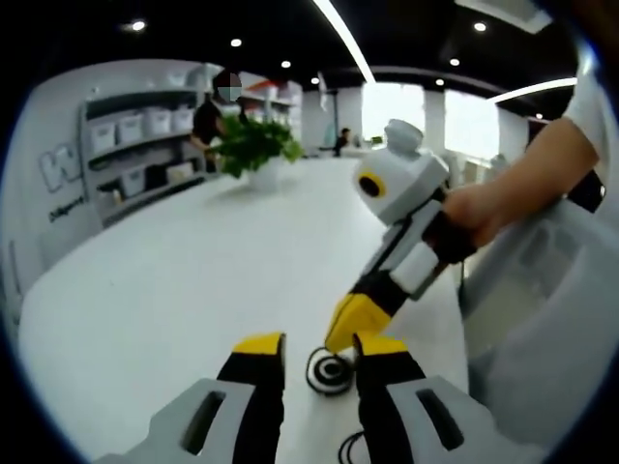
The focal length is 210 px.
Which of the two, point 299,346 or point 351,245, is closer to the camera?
point 299,346

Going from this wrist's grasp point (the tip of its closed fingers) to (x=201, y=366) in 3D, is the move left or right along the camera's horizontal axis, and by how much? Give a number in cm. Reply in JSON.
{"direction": "left", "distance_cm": 12.2}

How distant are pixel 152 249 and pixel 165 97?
7.395ft

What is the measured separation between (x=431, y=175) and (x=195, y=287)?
0.335m

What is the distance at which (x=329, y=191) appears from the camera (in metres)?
0.710

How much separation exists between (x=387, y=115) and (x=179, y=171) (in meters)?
4.220

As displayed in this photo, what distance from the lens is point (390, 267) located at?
5.06 inches

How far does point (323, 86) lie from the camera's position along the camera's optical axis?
1.685 meters

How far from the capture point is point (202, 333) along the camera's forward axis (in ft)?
0.655

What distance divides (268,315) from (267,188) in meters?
0.615

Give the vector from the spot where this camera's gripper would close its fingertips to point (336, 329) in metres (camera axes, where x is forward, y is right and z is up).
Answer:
(0.012, 0.011, -0.004)

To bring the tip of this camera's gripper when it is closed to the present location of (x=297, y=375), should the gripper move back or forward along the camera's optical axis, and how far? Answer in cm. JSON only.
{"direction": "forward", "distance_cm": 4.5}

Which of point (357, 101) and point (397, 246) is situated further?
point (357, 101)

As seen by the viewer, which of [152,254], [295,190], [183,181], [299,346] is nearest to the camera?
[299,346]

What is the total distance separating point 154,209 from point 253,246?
72.4 cm

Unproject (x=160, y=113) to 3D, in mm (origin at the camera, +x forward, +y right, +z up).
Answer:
(1311, -1530, 1216)

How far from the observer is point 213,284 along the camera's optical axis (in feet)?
0.924

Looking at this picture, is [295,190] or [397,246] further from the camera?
[295,190]

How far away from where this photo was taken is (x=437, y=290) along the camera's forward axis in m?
0.246

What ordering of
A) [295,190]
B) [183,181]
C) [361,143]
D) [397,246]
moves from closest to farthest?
[397,246] → [295,190] → [183,181] → [361,143]

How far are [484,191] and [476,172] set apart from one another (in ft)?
13.881

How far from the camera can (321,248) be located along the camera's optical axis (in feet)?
1.192

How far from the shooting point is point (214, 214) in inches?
22.63

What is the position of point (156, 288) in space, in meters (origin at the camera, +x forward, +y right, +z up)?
(0.265, -0.271, -0.088)

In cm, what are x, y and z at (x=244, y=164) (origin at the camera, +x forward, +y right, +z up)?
(69.4, -26.1, 26.5)

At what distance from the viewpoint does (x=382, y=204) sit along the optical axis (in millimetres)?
176

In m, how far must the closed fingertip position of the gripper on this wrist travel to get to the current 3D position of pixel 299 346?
0.095
